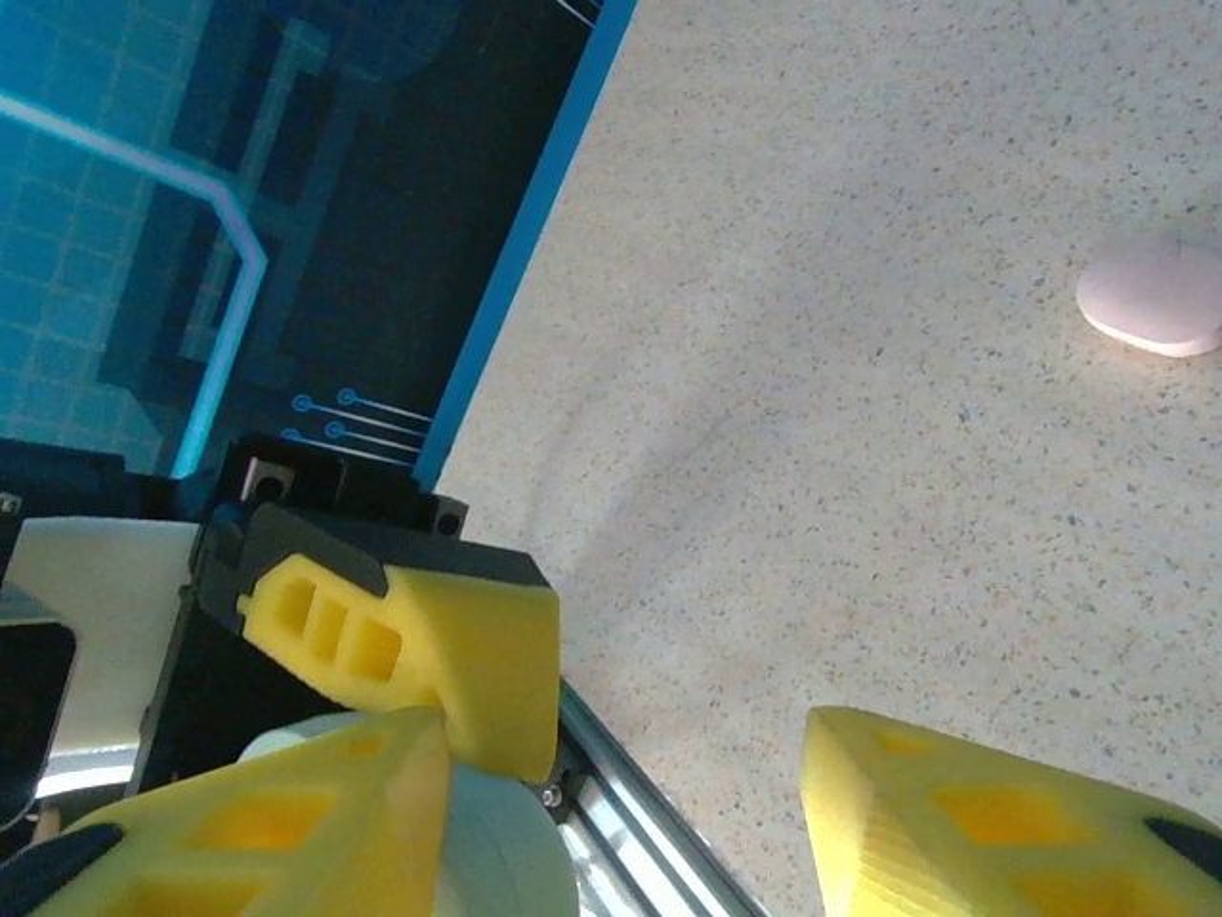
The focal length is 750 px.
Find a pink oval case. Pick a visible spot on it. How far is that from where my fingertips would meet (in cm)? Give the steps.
Where the fingertips would meet: at (624, 744), depth ≈ 9.3 cm
Pink oval case: at (1156, 297), depth ≈ 30.2 cm
Ahead = object depth − fingertip depth = 30.2 − 9.3 = 20.9 cm
Right of the fingertips ≈ 22.0 cm
Down from the fingertips ≈ -10.4 cm
Straight-line distance = √(ahead² + right² + down²) = √(20.9² + 22.0² + (-10.4)²) = 32.1 cm
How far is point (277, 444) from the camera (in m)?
0.169
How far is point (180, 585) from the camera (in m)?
0.167
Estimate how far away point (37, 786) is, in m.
0.138
